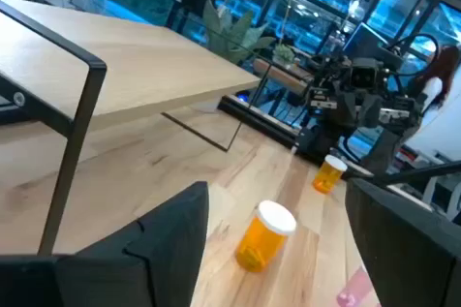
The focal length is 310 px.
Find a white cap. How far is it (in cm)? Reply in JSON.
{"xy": [276, 217], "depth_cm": 32.8}
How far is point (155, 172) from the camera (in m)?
0.417
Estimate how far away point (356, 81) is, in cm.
58.3
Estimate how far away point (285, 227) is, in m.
0.319
